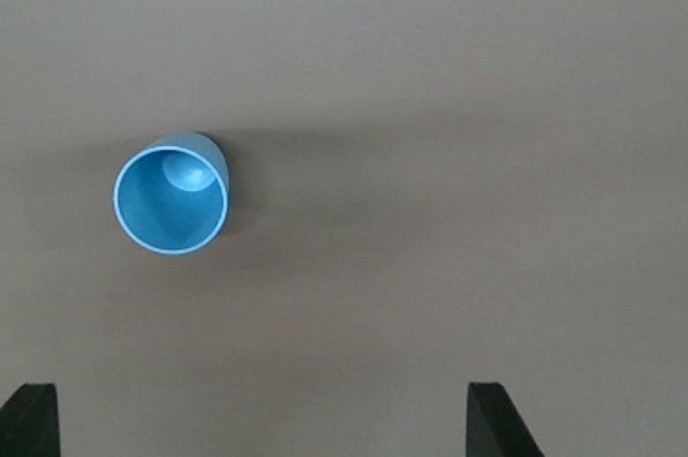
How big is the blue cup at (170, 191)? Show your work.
True size ~ 8.7 cm
Endpoints: (170, 136), (170, 254)
Apparent size = 254 - 136 = 118 px
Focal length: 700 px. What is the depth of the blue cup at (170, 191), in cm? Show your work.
Depth = focal length * true size / apparent size = 700 * 8.7 / 118 = 51.6 cm
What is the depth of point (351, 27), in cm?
54.9
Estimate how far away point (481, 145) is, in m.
0.578
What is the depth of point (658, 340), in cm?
63.0
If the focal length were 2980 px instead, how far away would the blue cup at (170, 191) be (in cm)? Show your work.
Depth = focal length * true size / apparent size = 2980 * 8.7 / 118 = 219.7 cm
